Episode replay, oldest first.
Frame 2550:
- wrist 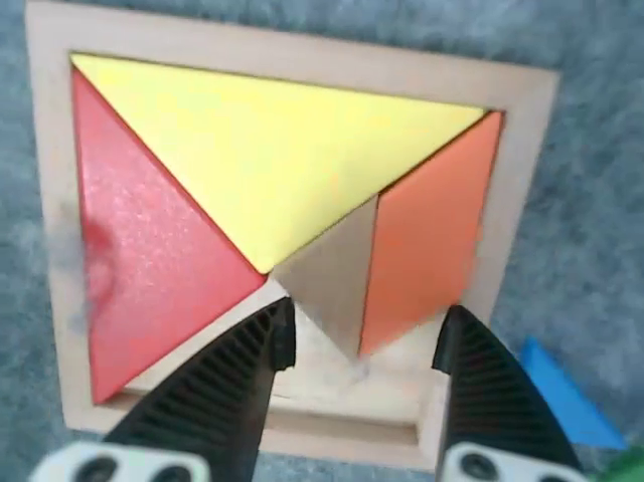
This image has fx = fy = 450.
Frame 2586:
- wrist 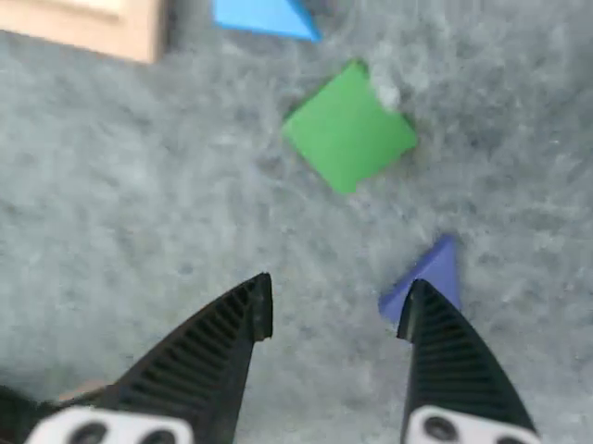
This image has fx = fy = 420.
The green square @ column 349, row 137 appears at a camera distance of 14.6 cm.
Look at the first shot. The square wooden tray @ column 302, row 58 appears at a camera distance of 10.3 cm.
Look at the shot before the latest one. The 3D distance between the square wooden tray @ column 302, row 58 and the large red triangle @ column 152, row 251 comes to 6.2 cm.
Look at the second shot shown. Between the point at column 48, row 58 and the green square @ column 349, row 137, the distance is 11.1 cm.
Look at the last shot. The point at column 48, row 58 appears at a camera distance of 14.9 cm.
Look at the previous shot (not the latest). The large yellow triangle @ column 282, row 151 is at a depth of 11.0 cm.
